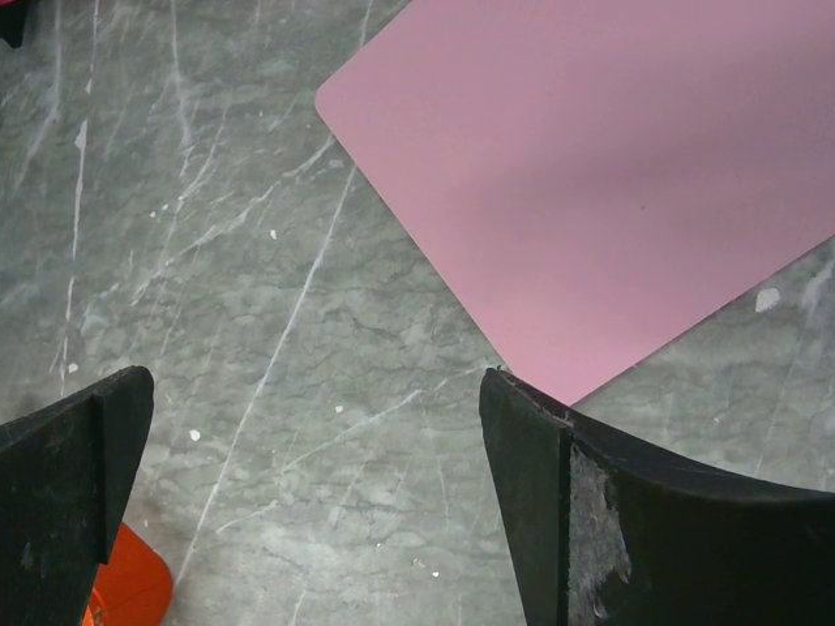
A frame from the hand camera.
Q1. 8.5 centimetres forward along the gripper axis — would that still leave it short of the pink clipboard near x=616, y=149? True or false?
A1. true

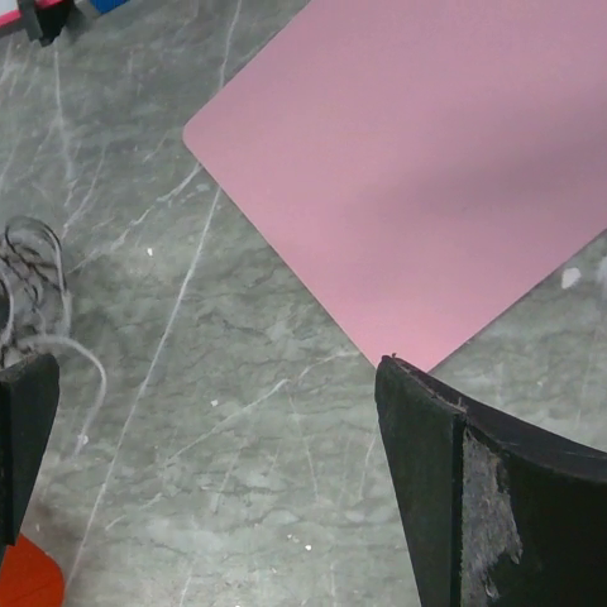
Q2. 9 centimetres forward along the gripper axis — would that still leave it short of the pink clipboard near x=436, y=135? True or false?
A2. true

